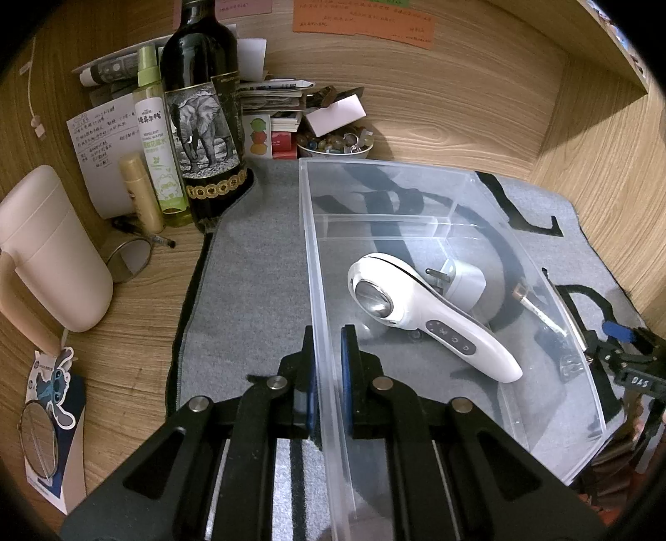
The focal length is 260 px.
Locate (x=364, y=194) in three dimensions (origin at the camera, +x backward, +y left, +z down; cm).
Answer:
(-21.7, -2.8, -6.6)

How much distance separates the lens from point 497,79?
0.923 ft

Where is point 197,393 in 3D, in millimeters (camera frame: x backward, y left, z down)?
(-139, 90, 83)

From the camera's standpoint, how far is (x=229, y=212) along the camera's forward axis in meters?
0.23

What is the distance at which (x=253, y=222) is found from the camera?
0.24m

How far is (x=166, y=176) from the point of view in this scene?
0.703 ft

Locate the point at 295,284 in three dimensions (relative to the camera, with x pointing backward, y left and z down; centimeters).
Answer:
(-20.5, 3.0, 1.2)

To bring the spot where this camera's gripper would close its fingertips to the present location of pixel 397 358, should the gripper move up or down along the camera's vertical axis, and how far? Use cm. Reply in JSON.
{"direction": "down", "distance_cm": 2.8}

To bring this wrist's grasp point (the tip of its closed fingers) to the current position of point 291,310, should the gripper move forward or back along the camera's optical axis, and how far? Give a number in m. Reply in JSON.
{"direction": "forward", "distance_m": 0.058}

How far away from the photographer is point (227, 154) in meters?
0.20

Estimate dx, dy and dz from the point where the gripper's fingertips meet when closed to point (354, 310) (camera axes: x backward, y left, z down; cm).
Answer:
(-6.2, -1.7, -0.4)

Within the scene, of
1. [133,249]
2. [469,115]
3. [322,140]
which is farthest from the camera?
[469,115]

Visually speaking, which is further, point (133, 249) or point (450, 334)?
point (133, 249)

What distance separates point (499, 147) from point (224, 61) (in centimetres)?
49.3

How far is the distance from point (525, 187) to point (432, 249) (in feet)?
1.00

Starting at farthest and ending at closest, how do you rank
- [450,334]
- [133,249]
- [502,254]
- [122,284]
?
[133,249] > [122,284] > [502,254] > [450,334]

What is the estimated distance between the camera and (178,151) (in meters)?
0.18

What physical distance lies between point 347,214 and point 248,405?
0.19 metres

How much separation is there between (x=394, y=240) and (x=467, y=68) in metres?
0.34

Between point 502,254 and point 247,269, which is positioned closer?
point 502,254

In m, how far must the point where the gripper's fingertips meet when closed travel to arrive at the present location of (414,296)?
0.06

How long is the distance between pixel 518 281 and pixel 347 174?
161 mm

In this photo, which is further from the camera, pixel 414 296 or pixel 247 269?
pixel 247 269

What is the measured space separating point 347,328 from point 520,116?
53.3 centimetres

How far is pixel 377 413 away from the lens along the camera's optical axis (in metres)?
0.07

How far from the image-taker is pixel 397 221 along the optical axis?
0.24 m

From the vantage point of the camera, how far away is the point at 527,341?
0.15 m
